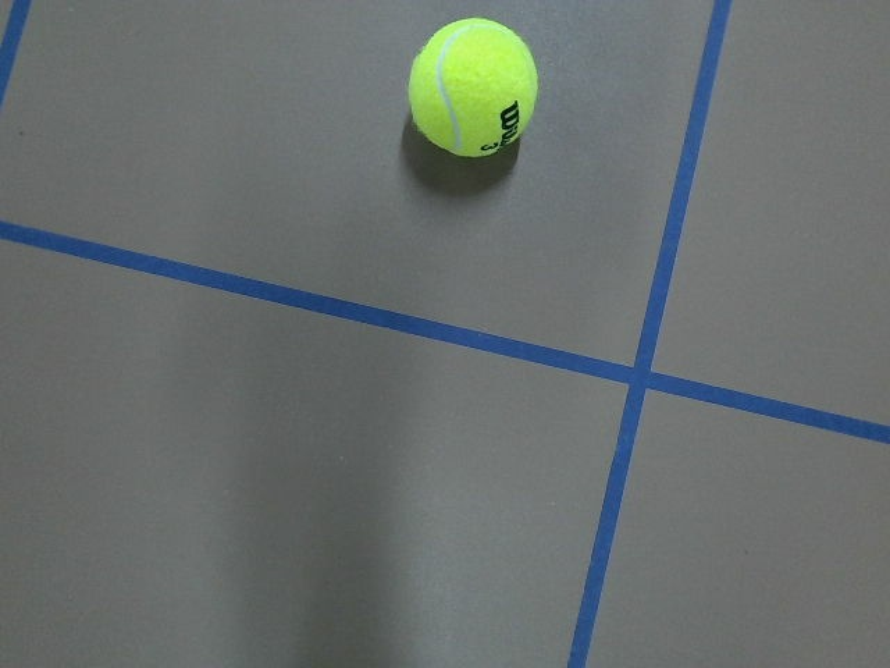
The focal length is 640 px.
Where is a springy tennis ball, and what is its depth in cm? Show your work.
Location: (474, 85)
Edges: (414, 58), (531, 116)
Size in the image = sqrt((531 - 414)^2 + (116 - 58)^2) = 131 px
Real size ≈ 6.7 cm
Distance from the camera = focal length * real size / size in the image = 640 * 6.7 / 131 = 32.7 cm
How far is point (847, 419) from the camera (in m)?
0.37
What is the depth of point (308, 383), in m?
0.37
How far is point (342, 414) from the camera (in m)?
0.37
